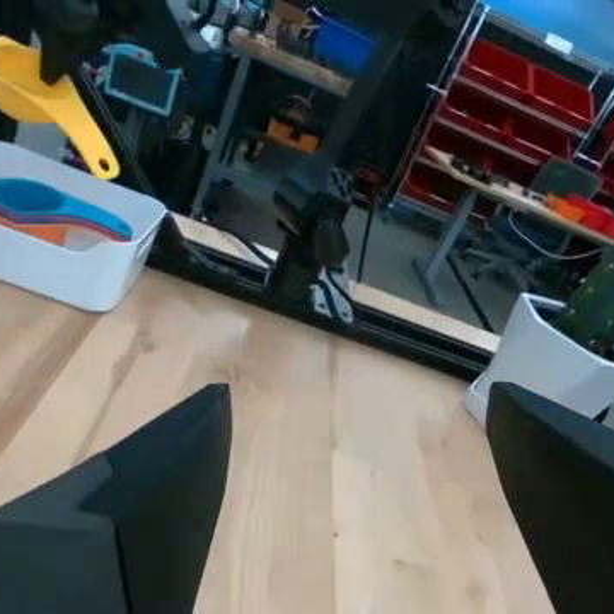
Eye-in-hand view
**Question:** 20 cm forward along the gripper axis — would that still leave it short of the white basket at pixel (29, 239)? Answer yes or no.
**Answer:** yes

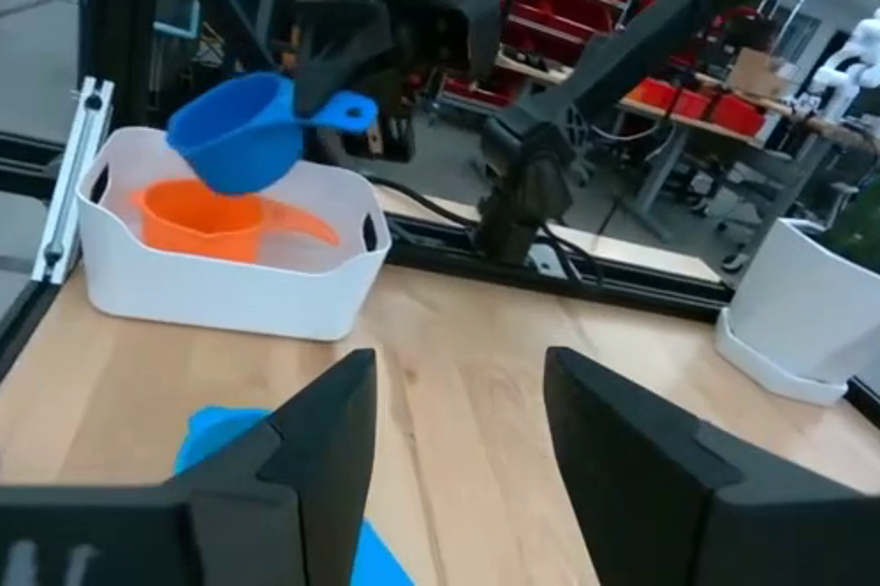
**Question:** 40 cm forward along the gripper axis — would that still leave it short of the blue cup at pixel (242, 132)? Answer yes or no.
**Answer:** no

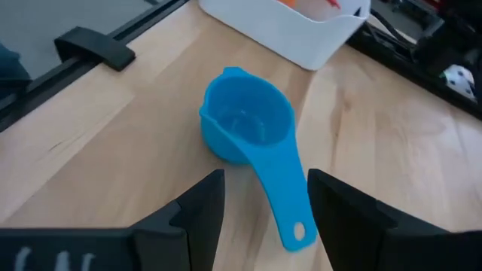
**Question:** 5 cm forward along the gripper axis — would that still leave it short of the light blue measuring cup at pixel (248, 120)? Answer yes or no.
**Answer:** yes

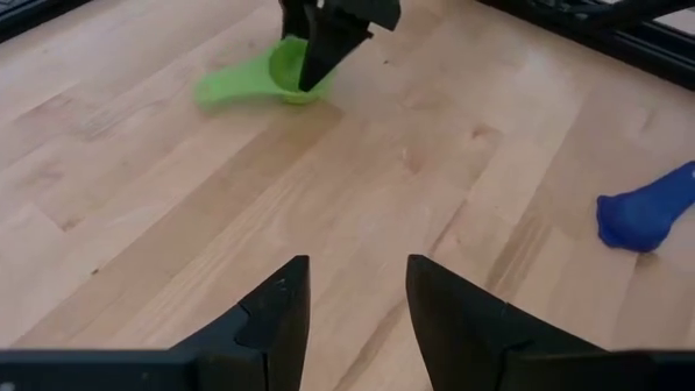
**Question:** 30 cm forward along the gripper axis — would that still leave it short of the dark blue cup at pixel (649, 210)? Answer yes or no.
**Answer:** no

